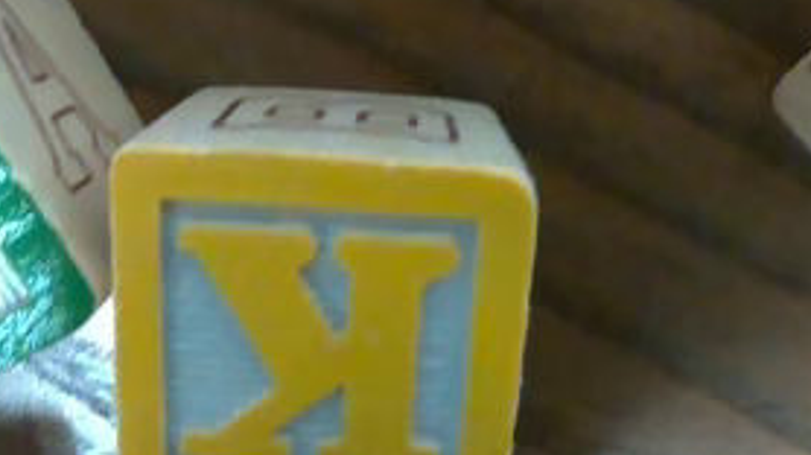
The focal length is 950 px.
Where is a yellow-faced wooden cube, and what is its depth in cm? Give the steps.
Pixel: (319, 211)
Endpoints: (116, 298), (524, 323)
Apparent span = √((524 − 116)² + (323 − 298)²) = 409 px
Real span ≈ 3.0 cm
Distance from the camera = focal length × real span ÷ apparent span = 950 × 3.0 ÷ 409 = 7.0 cm
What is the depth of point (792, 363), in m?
0.102
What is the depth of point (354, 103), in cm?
8.5
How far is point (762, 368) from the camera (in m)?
0.102
